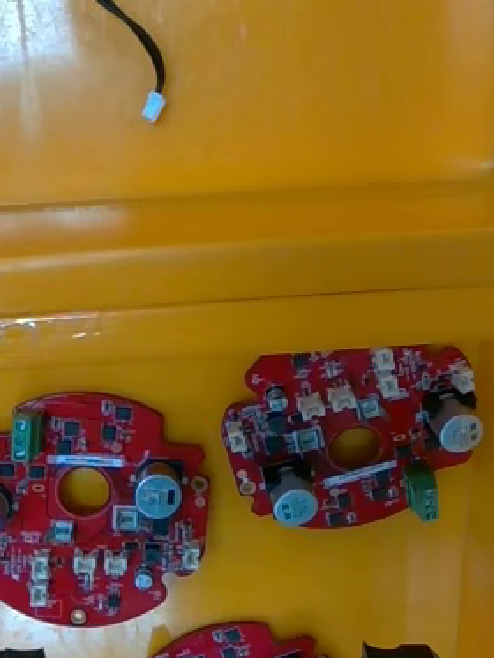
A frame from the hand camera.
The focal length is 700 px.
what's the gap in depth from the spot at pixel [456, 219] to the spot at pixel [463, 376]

Around 57 mm deeper.

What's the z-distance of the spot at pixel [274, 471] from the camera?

Roughly 252 mm from the viewpoint.

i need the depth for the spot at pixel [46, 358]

I'd estimate 177 mm.

